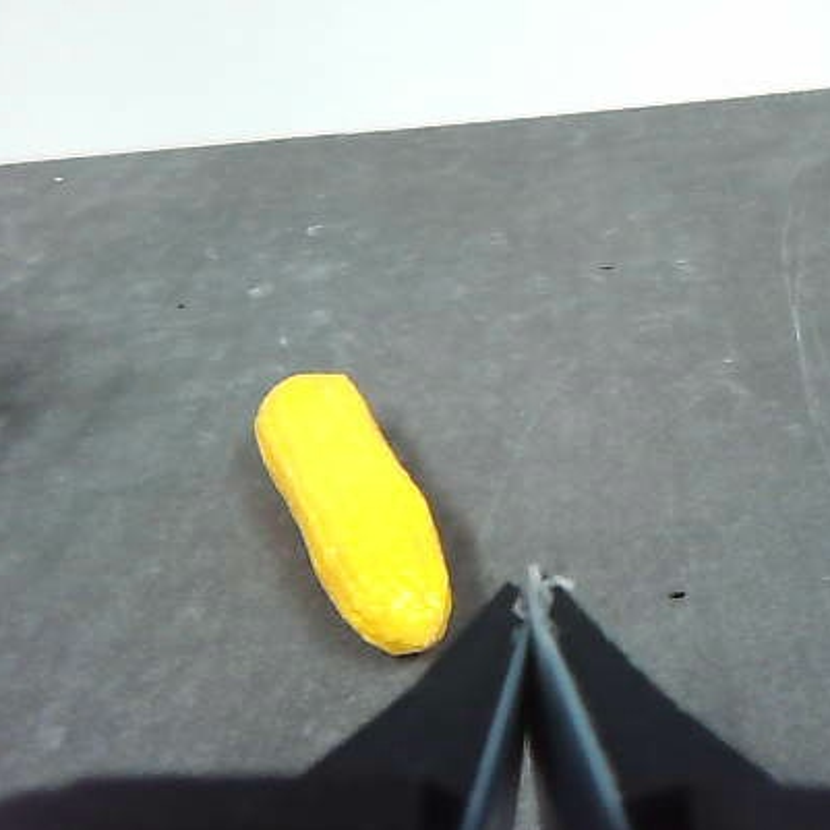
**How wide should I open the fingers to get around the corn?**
I'd put it at 3.9 centimetres.

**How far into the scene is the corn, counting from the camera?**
About 28.3 centimetres from the camera.

